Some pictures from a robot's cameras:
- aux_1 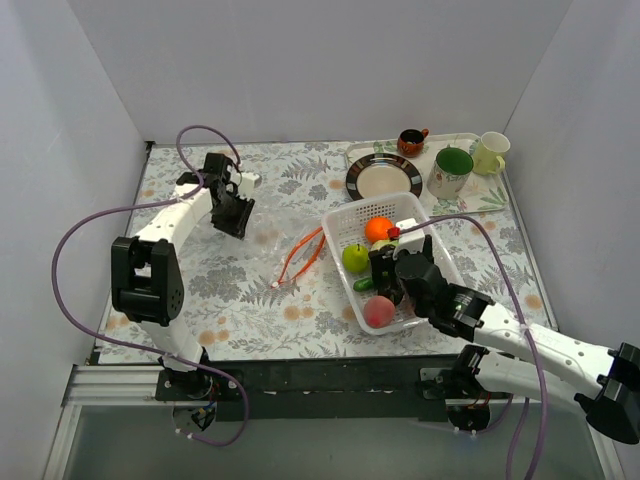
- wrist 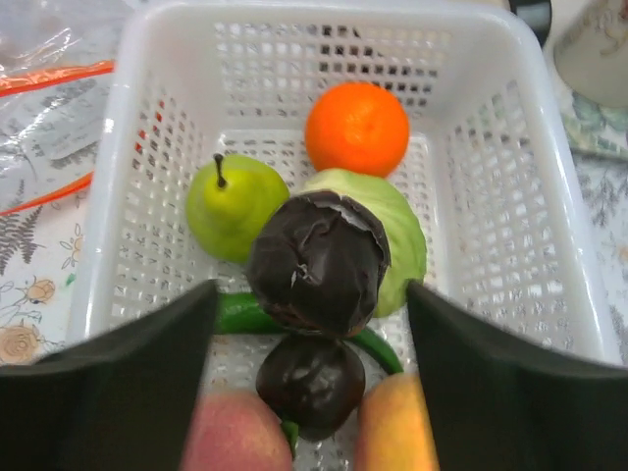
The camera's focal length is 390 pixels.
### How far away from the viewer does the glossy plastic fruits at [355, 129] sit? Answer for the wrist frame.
Approx. 254 millimeters.

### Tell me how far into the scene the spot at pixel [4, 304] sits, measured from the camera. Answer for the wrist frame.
Approx. 278 millimeters.

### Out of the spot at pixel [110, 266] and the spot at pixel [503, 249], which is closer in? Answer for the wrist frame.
The spot at pixel [110, 266].

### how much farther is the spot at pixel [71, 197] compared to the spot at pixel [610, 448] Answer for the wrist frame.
Approx. 256 millimeters.

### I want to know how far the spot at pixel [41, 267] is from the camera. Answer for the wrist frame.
Approx. 287 millimeters.

